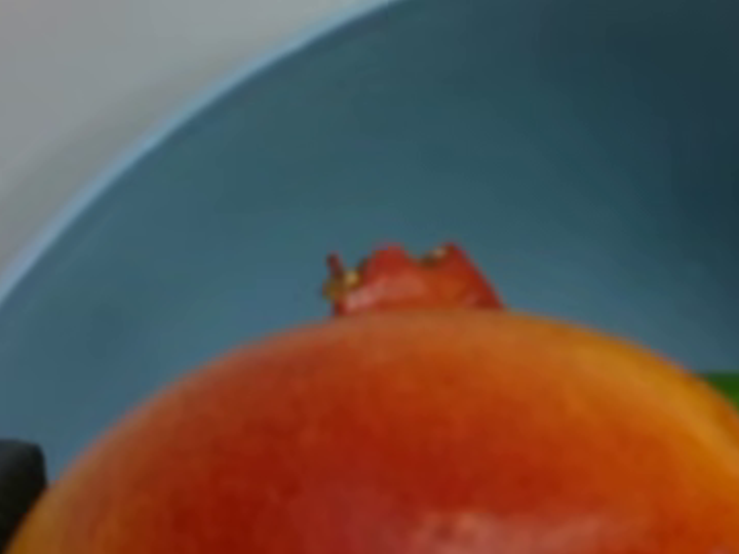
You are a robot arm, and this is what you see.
(1) What's the distance to the apple near <432, 528> from the camera position?
A) 12.4 centimeters
B) 5.4 centimeters
C) 8.2 centimeters
D) 3.6 centimeters
Solution: C
(2) Find which of the spot at pixel <66, 263> and the spot at pixel <259, 427> lies farther from the camera.
A) the spot at pixel <66, 263>
B) the spot at pixel <259, 427>
Solution: A
(3) Does the spot at pixel <325, 218> or the spot at pixel <220, 458> sit farther from the camera?
A) the spot at pixel <325, 218>
B) the spot at pixel <220, 458>
Solution: A
(4) Determine whether the spot at pixel <35, 296> is positioned at a distance of less than 9 centimeters from the camera.
A) No
B) Yes
Solution: A
